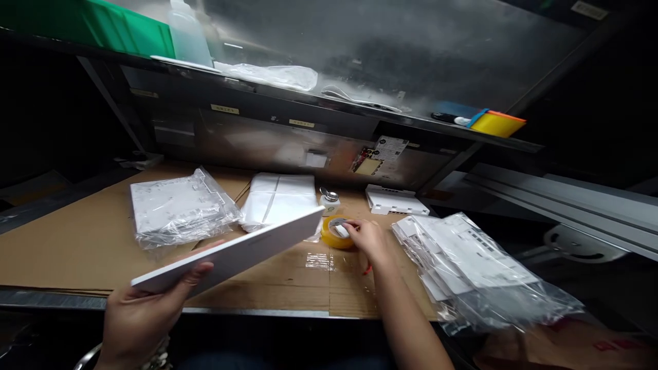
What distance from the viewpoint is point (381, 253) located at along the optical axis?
0.311 metres

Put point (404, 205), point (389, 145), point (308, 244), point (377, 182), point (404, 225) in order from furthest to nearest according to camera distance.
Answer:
point (377, 182)
point (404, 205)
point (389, 145)
point (404, 225)
point (308, 244)

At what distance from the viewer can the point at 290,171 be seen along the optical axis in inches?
25.34

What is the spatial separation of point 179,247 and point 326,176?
50.3cm

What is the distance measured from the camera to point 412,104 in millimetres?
462

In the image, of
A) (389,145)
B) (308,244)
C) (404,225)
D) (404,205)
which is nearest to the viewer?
(308,244)

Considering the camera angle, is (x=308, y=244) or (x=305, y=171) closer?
(x=308, y=244)

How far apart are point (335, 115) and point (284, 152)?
30.5 centimetres

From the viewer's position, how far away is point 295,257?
390 millimetres

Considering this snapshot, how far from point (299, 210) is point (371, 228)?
8.70 inches

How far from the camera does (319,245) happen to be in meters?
0.428

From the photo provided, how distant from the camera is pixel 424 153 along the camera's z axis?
0.587 metres

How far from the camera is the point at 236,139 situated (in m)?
0.692

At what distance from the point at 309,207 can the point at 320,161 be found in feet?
0.747

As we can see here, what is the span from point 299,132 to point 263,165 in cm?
29.0

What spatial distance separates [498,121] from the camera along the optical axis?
0.372 m

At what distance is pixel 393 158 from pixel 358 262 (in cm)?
46.0

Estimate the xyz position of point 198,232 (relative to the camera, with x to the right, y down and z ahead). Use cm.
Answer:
(-27.8, 13.1, 34.8)

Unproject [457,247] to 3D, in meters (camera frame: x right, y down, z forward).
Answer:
(0.318, 0.198, 0.391)

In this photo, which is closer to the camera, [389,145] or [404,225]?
[404,225]

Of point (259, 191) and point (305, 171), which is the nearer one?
point (259, 191)

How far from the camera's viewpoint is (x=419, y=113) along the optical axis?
0.479 m

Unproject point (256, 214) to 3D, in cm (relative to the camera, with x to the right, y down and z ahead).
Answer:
(-18.8, 9.7, 42.8)
